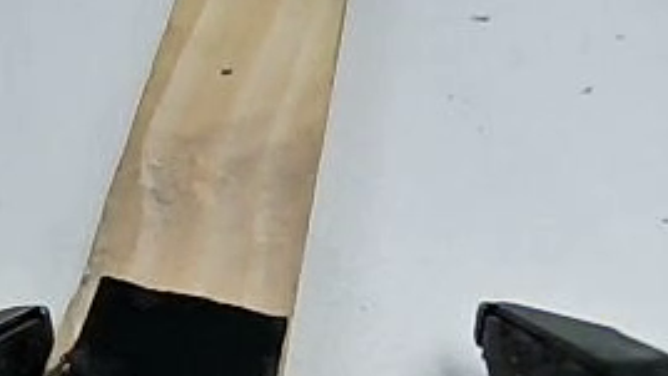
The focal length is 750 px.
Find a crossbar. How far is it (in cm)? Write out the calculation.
Position in the image: (230, 113)
Opposite edges: (135, 121), (321, 155)
Apparent size = sqrt((321 - 135)^2 + (155 - 121)^2) = 189 px
Actual size ≈ 2.7 cm
Depth = focal length * actual size / apparent size = 750 * 2.7 / 189 = 10.7 cm
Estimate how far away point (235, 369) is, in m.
0.090
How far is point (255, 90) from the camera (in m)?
0.112
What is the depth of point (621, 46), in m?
0.135
